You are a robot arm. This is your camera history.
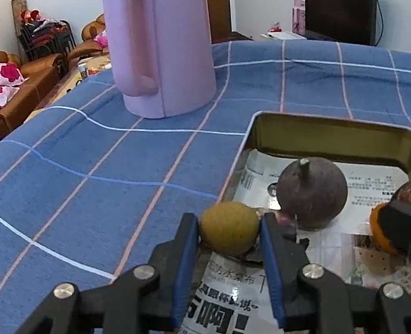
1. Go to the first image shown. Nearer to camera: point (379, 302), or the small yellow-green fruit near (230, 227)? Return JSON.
{"result": "point (379, 302)"}
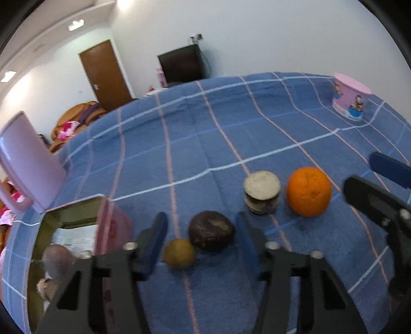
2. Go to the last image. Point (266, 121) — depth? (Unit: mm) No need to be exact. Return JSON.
{"result_mm": 238}
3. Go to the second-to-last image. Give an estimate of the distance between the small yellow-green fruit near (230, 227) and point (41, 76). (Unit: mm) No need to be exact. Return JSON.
{"result_mm": 2929}
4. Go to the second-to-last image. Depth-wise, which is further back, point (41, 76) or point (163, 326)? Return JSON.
{"result": "point (41, 76)"}
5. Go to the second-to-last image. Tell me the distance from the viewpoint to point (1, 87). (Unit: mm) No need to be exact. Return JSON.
{"result_mm": 1785}
